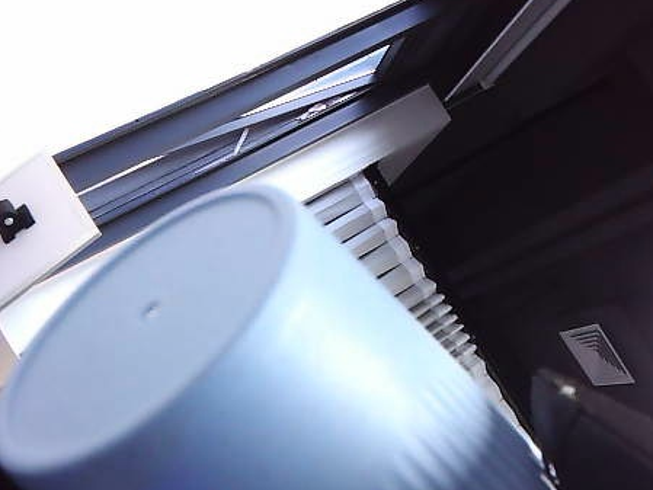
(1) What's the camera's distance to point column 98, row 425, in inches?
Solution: It's 3.0 inches away.
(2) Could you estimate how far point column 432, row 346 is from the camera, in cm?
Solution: Around 9.8 centimetres.
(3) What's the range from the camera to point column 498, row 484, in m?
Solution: About 0.091 metres from the camera.
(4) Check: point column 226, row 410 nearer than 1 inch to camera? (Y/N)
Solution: N
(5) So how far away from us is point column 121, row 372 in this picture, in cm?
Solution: 8.1 centimetres, roughly.
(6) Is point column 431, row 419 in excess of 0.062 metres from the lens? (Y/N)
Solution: Y
